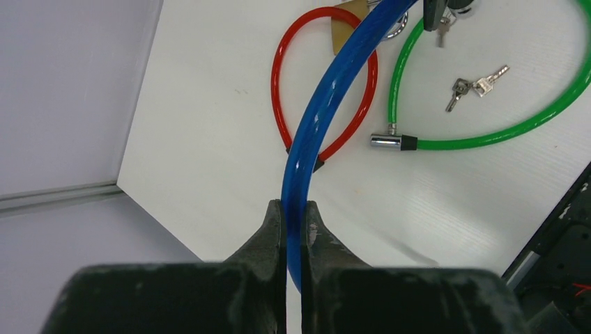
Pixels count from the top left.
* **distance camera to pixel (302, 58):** 0.453 m.
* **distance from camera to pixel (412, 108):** 0.388 m.
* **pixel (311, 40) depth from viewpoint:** 0.443 m.
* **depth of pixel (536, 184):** 0.336 m.
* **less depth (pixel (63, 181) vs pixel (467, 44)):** Pixel (467, 44).
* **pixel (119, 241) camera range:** 0.591 m.
